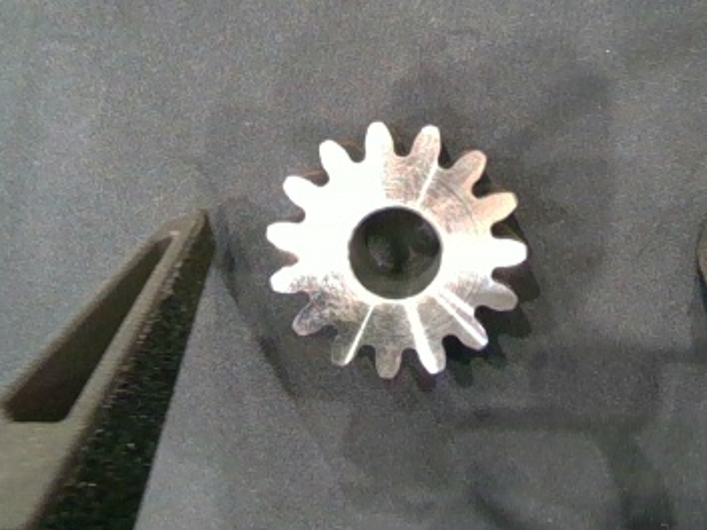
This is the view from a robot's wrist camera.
As the crow flies, the surface at x=117, y=396 to the surface at x=593, y=298 is 9.0 centimetres.
By my estimate, the surface at x=246, y=368 is 14.0 centimetres from the camera.
From the lens, the surface at x=561, y=245 is about 12.7 centimetres away.
The distance from the camera to the surface at x=117, y=396 is 8.4 centimetres.
The depth at the surface at x=593, y=298 is 12.9 centimetres.
The camera is separated from the surface at x=493, y=75 by 12.2 centimetres.
Between the surface at x=477, y=229 and the surface at x=561, y=245, the distance is 3.0 centimetres.
